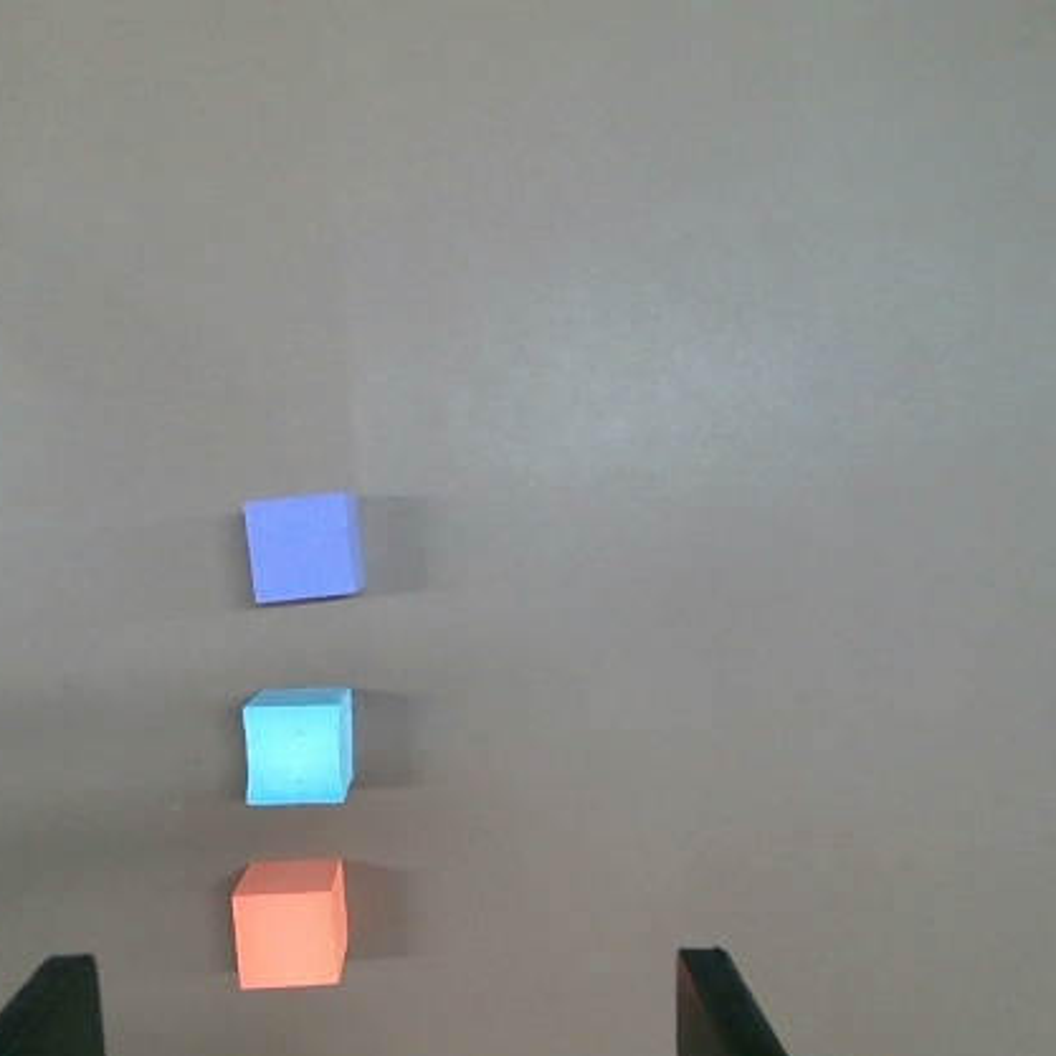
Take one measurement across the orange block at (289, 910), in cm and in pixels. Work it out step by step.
Physical size ≈ 7.9 cm
Edge pixels: (287, 863), (293, 989)
Apparent size = √((293 - 287)² + (989 - 863)²) = 126 px
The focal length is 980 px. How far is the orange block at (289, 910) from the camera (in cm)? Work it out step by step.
Depth = focal length × physical size / apparent size = 980 × 7.9 / 126 = 61.4 cm
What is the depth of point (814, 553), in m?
0.632
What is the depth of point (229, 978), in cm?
67.3
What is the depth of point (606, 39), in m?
0.597
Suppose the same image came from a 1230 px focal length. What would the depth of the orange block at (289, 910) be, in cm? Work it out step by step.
Depth = focal length × physical size / apparent size = 1230 × 7.9 / 126 = 77.1 cm
